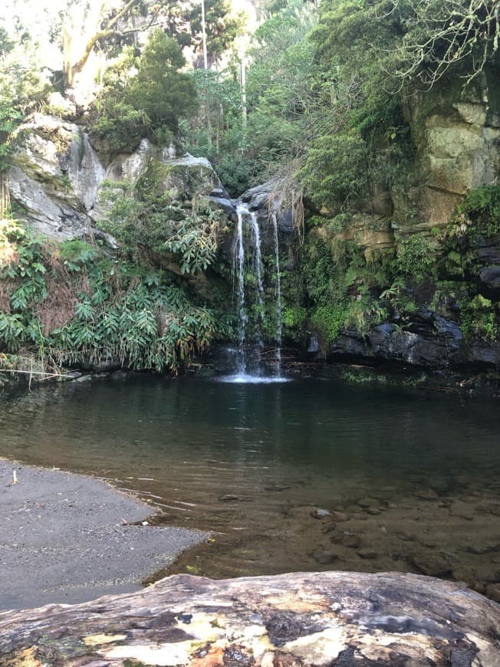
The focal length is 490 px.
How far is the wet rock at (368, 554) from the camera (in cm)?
411.3
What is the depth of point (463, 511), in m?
5.02
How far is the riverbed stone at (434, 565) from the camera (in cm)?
399.2
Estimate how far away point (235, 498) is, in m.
5.32
